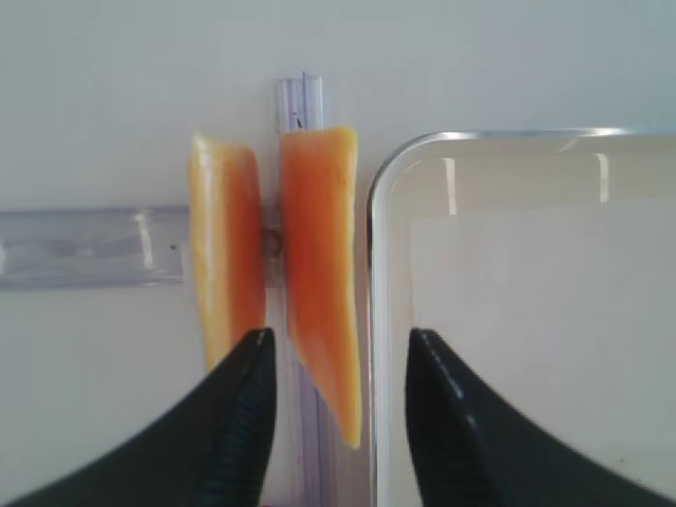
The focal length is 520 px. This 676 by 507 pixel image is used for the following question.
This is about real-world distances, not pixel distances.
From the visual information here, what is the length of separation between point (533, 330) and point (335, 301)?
136 millimetres

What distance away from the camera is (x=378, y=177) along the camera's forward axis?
21.9cm

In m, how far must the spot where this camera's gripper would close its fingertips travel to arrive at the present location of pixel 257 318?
0.074

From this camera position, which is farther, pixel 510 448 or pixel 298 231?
pixel 298 231

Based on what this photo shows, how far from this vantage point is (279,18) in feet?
0.685

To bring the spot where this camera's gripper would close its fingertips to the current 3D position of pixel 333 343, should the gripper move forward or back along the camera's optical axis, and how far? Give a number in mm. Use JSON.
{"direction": "forward", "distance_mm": 22}

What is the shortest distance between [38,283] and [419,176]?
173 mm

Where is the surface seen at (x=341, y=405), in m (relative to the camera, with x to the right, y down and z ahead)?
(0.001, 0.048, 0.143)

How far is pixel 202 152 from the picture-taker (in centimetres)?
12.6

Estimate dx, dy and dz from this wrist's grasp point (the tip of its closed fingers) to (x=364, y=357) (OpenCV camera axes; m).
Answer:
(0.011, 0.030, 0.115)

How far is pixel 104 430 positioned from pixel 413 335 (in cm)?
19.3

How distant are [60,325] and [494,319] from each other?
19.5cm

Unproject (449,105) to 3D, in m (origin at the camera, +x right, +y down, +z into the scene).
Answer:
(0.046, -0.052, 0.215)

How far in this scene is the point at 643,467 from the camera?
251 mm

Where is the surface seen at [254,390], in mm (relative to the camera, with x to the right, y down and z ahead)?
(-15, 29, 93)

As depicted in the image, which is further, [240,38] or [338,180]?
[240,38]

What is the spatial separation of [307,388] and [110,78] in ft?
0.520

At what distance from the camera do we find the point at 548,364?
0.787 feet

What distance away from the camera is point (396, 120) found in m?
0.217

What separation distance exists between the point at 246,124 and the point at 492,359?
6.00 inches

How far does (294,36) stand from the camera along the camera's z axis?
0.689 ft

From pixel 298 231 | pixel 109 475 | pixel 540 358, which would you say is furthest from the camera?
pixel 540 358

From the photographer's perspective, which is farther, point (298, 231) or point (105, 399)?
point (105, 399)

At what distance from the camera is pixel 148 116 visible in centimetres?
21.6

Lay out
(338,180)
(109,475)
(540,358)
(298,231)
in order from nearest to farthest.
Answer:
(109,475) → (338,180) → (298,231) → (540,358)

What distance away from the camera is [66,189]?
0.221 meters

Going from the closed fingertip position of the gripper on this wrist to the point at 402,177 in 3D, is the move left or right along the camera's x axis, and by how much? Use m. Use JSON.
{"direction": "right", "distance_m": 0.027}
